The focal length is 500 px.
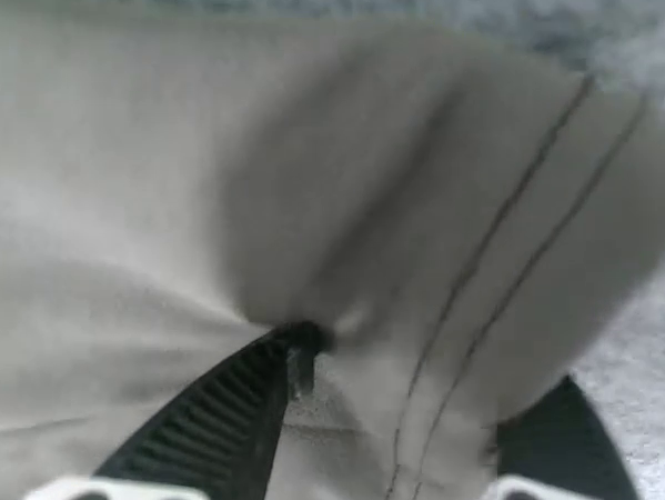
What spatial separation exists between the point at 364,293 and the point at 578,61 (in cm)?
6.0

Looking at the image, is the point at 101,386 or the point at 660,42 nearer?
the point at 660,42

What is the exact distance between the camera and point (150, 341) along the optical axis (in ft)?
0.437

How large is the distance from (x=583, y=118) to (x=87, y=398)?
0.148 m

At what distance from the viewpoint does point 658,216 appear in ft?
0.284

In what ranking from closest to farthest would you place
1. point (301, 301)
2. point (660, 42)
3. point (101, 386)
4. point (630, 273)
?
point (660, 42) < point (630, 273) < point (301, 301) < point (101, 386)

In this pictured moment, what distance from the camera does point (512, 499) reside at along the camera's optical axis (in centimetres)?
7.4

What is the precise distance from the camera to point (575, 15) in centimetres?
7.1

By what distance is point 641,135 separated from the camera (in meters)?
0.079

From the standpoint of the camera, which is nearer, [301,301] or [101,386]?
[301,301]

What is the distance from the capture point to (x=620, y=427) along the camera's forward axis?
14.1cm

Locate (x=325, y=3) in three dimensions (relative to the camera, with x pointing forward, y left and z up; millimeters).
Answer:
(76, 1, 37)

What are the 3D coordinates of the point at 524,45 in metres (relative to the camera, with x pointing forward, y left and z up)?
(0.074, -0.029, 0.031)

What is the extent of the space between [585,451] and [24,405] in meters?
0.152

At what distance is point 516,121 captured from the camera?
0.265ft

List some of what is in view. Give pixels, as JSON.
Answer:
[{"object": "olive cloth", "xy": [349, 207]}]

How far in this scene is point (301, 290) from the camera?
0.113 m

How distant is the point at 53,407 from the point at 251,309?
0.081m
